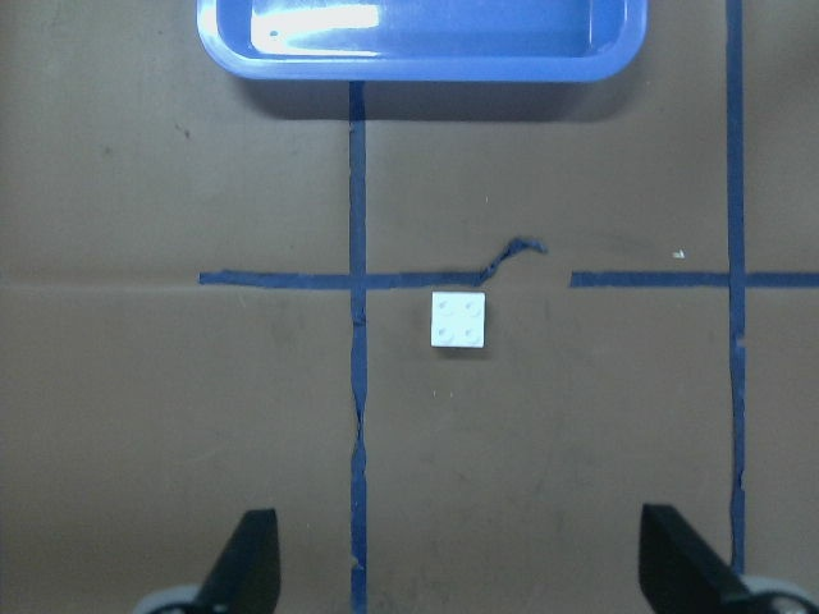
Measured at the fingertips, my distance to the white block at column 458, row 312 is 20 cm.
